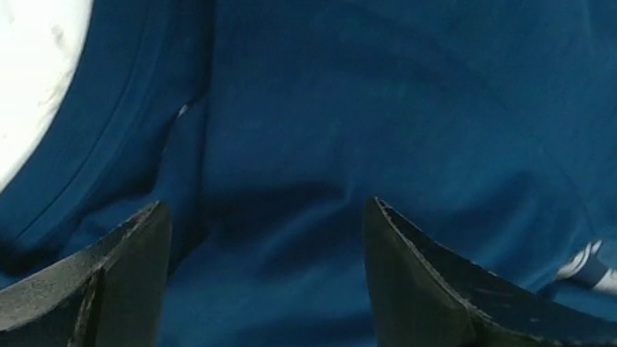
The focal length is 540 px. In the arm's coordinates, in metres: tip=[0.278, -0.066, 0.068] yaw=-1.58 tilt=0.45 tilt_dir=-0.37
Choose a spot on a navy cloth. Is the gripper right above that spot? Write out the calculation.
Navy cloth: pixel (333, 26)
Spot straight below the gripper: (239, 134)
Error right in the image ≈ 0.032 m
Error up in the image ≈ 0.040 m
Image right, in the arm's axes = (cos(yaw), sin(yaw)) = (cos(-1.58), sin(-1.58)) = (-0.009, -1.000)
Image up, in the arm's axes = (-sin(yaw), cos(yaw)) = (1.000, -0.009)
Move = error right · image right + error up · image up = 0.032 · (-0.009, -1.000) + 0.040 · (1.000, -0.009) = (0.040, -0.032) m
New position = tip + move = (0.278, -0.066) + (0.040, -0.032) = (0.318, -0.098) m
Length of the move = √(0.040² + (-0.032)²) = 0.051 m
Lined up (within 0.02 m)? 0.051 ≥ 0.02, so no
